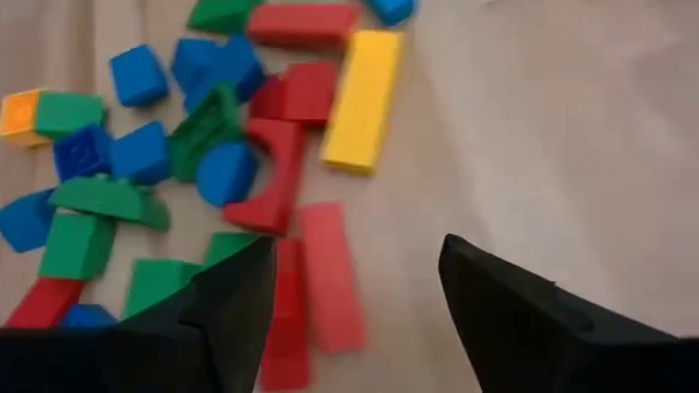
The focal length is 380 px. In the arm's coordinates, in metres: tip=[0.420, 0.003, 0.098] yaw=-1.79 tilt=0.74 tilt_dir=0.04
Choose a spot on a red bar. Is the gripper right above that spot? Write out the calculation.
Red bar: pixel (332, 278)
Spot straight below the gripper: (390, 283)
Gap right in the image ~ -0.029 m
Gap up in the image ~ 0.003 m
Image right, in the arm's axes = (cos(yaw), sin(yaw)) = (cos(-1.79), sin(-1.79)) = (-0.217, -0.976)
Image up, in the arm's axes = (-sin(yaw), cos(yaw)) = (0.976, -0.217)
Move = gap right * image right + gap up * image up = -0.029 * (-0.217, -0.976) + 0.003 * (0.976, -0.217) = (0.009, 0.028) m
Goal = tip + move = (0.420, 0.003) + (0.009, 0.028) = (0.429, 0.031) m
Length of the move = sqrt(0.009**2 + 0.028**2) = 0.029 m
Lined up (within 0.02 m)? 0.029 >= 0.02, so no
